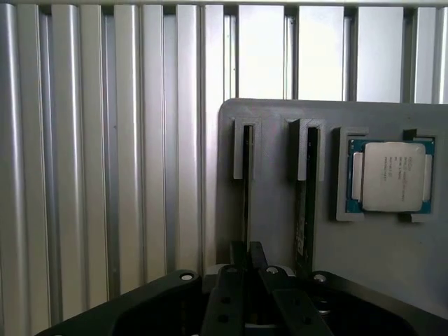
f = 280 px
Prompt: I'd like the distance from the camera to the point at [416, 69].
Response: From the lens, the point at [416, 69] is about 7.2 inches away.

Prompt: Checking: how far is the processor chip at [392, 175] from my camera right now?
Response: Looking through the camera, the processor chip at [392, 175] is about 6.4 inches away.

Prompt: What's the distance from my viewpoint to the grey holder at [273, 209]?
Response: The grey holder at [273, 209] is at a depth of 6.9 inches.

Prompt: distance camera the point at [122, 196]
Response: The camera is separated from the point at [122, 196] by 7.2 inches.

Prompt: the camera and the point at [319, 162] more than 3.7 inches apart? Yes or no?
Response: yes

Prompt: i need the depth for the point at [330, 190]
Response: The point at [330, 190] sits 6.9 inches from the camera.

